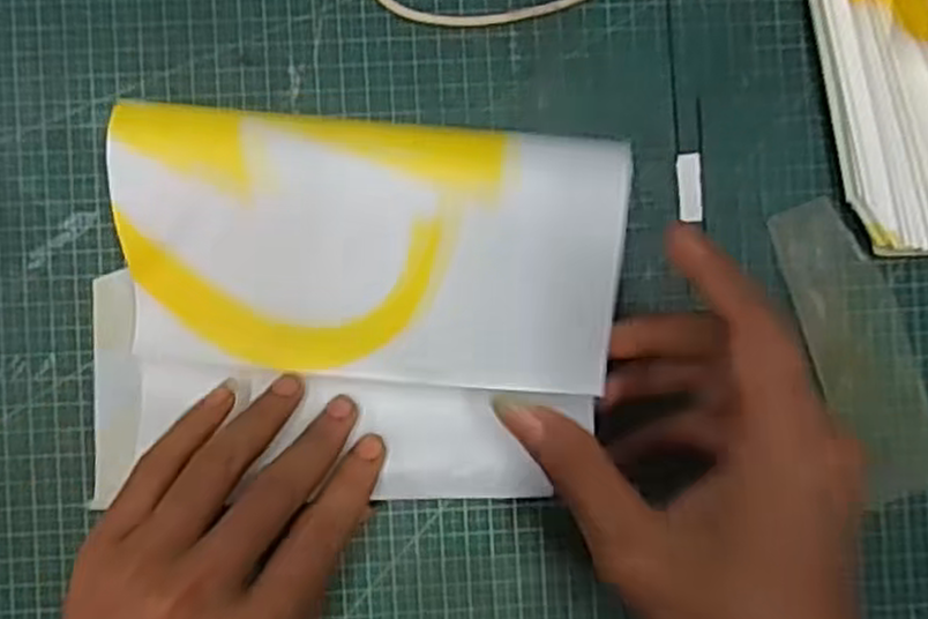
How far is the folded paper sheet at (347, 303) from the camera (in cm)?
30.9
